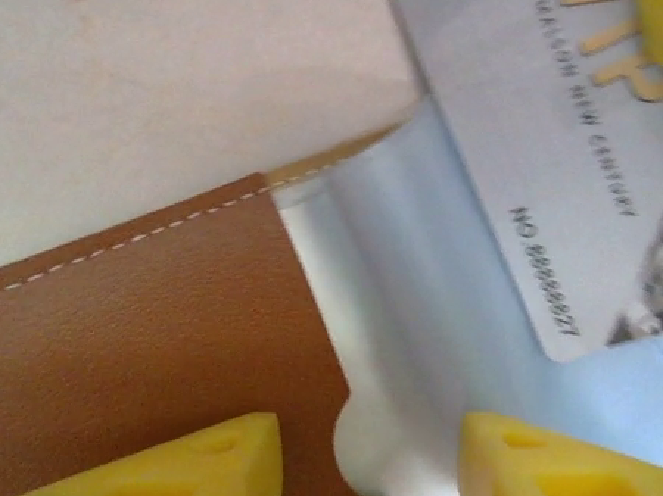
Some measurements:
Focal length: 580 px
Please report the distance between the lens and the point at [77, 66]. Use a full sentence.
Looking through the camera, the point at [77, 66] is about 9.7 cm away.
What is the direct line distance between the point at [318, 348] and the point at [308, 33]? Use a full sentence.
The direct distance between the point at [318, 348] and the point at [308, 33] works out to 5.6 cm.
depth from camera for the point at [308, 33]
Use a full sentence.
The point at [308, 33] has a depth from the camera of 10.0 cm.
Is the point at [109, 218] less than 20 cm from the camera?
yes
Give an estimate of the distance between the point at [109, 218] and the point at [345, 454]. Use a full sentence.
The vector from the point at [109, 218] to the point at [345, 454] has a length of 6.2 cm.
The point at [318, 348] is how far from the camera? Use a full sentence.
The camera is separated from the point at [318, 348] by 10.6 cm.
